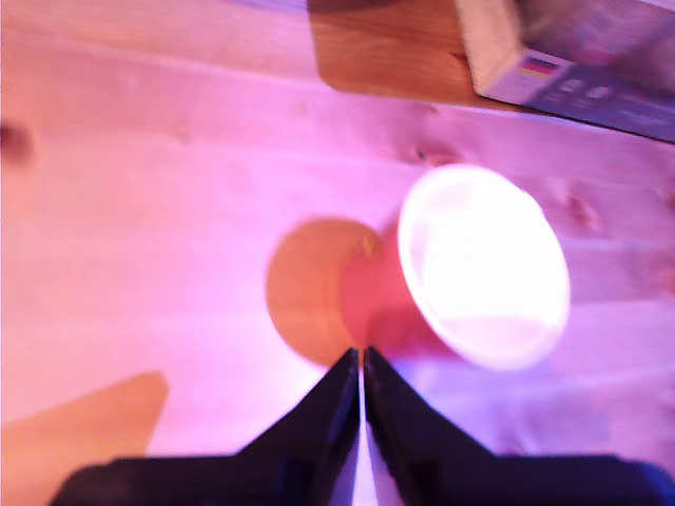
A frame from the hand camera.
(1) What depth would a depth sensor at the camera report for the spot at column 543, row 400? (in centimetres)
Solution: Approx. 30.4 centimetres.
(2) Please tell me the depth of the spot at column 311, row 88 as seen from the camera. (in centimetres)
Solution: Approx. 30.7 centimetres.
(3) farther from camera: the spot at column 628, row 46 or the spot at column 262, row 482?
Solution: The spot at column 628, row 46.
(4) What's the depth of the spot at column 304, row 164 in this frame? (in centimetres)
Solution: Approx. 28.7 centimetres.
